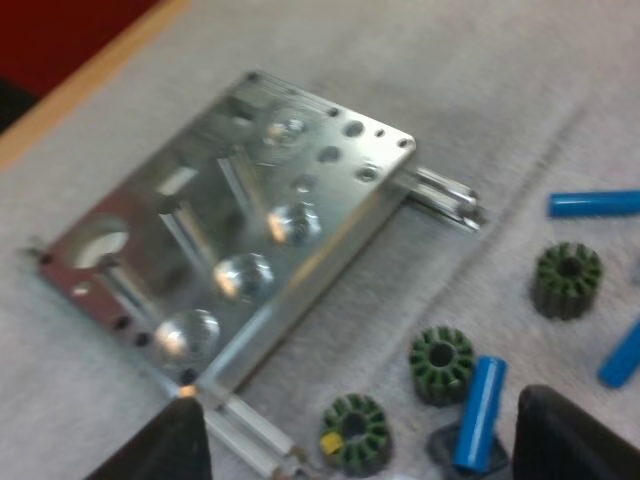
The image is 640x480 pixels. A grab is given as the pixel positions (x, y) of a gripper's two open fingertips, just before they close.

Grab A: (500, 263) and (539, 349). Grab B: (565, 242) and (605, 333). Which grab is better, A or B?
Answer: B

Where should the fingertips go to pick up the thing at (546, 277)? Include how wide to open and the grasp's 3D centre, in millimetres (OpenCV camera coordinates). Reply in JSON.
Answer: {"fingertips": [[516, 280], [614, 301]], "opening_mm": 62, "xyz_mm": [156, 27, 412]}

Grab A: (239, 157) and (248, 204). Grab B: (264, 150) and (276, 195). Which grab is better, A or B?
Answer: A

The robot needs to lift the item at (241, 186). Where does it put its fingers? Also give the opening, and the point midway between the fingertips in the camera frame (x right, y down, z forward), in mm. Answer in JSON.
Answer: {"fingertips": [[202, 188], [279, 173]], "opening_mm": 58, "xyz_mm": [-67, -51, 447]}

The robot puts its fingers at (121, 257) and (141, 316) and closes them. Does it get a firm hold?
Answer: Yes

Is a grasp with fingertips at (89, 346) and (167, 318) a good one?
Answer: No

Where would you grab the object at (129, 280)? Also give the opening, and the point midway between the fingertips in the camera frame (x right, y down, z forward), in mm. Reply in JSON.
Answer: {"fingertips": [[115, 307], [138, 269]], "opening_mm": 31, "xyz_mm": [-136, 25, 407]}

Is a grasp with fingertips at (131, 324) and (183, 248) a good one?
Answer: No

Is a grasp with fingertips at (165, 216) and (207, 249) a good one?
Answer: Yes

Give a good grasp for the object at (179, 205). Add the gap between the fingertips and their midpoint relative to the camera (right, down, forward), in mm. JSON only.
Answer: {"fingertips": [[160, 267], [208, 199]], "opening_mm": 62, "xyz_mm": [-103, -13, 426]}

